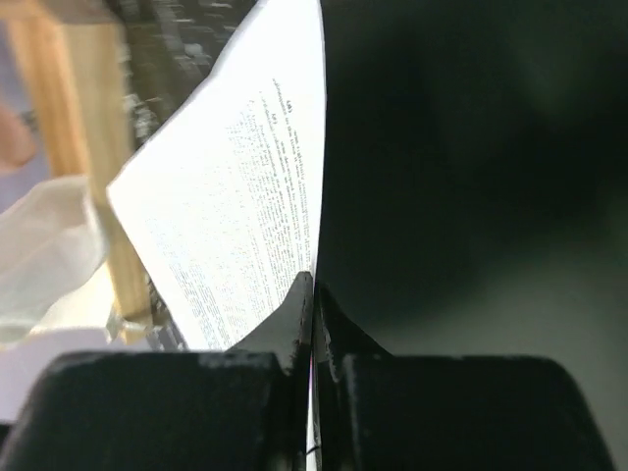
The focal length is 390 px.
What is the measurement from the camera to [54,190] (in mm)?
520

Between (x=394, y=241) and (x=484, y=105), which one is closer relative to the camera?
(x=484, y=105)

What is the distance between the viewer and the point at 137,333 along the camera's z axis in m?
0.71

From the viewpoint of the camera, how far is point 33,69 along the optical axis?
532mm

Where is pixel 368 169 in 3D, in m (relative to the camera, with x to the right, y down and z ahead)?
(0.027, -0.038, 0.205)

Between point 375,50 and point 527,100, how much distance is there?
0.238ft

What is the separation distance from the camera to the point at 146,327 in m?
0.72

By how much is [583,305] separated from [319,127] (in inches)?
4.96

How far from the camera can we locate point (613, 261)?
0.14 m

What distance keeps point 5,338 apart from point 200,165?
471 mm

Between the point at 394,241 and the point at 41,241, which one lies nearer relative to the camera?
the point at 394,241

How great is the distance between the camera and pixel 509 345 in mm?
181

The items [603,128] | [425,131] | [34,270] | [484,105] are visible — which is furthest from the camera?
[34,270]

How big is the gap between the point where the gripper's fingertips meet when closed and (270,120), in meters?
0.08

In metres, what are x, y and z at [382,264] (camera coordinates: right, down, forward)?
(0.037, 0.014, 0.223)

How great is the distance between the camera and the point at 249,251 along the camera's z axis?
0.725 feet

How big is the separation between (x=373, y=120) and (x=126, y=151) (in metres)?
0.37

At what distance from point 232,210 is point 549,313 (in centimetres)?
16.5

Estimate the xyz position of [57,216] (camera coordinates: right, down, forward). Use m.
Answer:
(-0.348, -0.031, 0.509)

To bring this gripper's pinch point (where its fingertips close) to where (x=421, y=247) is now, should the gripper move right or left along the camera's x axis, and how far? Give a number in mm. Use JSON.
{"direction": "right", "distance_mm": 55}

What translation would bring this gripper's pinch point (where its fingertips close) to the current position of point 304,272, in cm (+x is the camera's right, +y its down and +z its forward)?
(-0.3, -0.7, 0.1)

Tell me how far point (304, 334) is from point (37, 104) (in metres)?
0.65

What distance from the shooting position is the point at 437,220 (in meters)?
0.19

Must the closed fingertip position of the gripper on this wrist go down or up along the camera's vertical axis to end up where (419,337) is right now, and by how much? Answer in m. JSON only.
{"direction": "down", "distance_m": 0.037}

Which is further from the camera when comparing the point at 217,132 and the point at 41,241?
the point at 41,241

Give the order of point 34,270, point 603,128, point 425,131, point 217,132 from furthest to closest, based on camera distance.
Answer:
point 34,270, point 217,132, point 425,131, point 603,128

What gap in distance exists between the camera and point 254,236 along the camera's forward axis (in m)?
0.21
